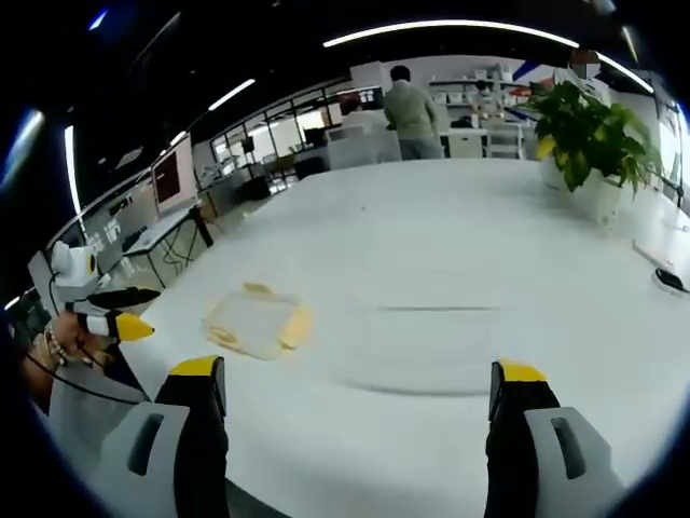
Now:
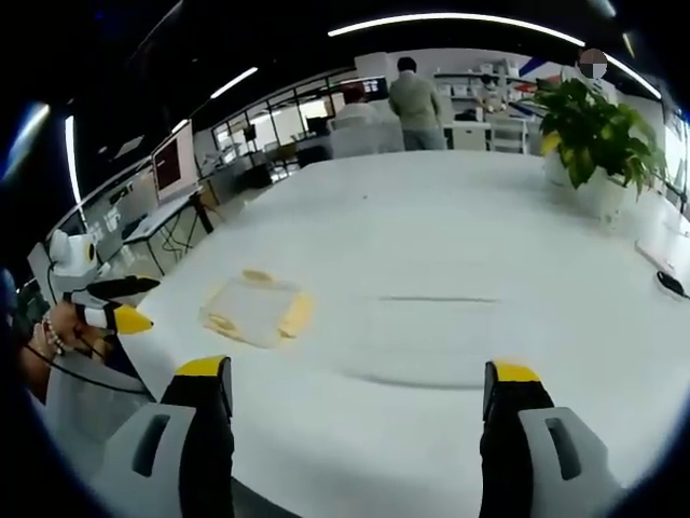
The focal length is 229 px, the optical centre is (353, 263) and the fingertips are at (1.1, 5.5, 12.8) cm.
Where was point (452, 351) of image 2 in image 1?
[452, 359]
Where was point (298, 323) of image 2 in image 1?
[298, 334]
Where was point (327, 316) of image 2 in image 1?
[326, 328]
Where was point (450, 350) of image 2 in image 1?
[450, 358]
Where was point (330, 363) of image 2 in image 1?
[330, 373]
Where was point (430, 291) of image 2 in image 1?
[429, 301]
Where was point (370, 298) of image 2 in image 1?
[369, 308]
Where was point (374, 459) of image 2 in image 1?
[376, 467]
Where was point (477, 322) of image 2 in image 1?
[476, 329]
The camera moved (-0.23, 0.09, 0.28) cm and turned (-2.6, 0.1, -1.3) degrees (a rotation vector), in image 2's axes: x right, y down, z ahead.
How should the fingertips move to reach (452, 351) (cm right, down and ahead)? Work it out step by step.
Same point in image 1: (452, 359)
Lens distortion: too large to triangulate
Depth ~ 20.1 cm
Right of the camera ~ 9.8 cm
Down from the camera ~ 8.7 cm
From the fingertips = (right, down, depth) - fingertips = (9.8, 8.7, 20.1) - (1.1, 5.5, 12.8) = (8.7, 3.2, 7.3) cm
Would closing now pinch that exact spot? no
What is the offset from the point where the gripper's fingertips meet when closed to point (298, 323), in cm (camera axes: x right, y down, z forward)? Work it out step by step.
Same point in image 1: (298, 334)
Lens distortion: small
With the camera's turn undone = (298, 334) rotated by (2.6, -0.1, 1.3) degrees = (297, 322)
Disparity in x = 297 - 298 = -1 px, too small to triangulate
Depth ~ 27.1 cm
Right of the camera ~ -6.9 cm
Down from the camera ~ 7.4 cm
From the fingertips = (right, down, depth) - fingertips = (-6.9, 7.4, 27.1) - (1.1, 5.5, 12.8) = (-8.0, 1.9, 14.3) cm
Would closing now pinch that exact spot? no
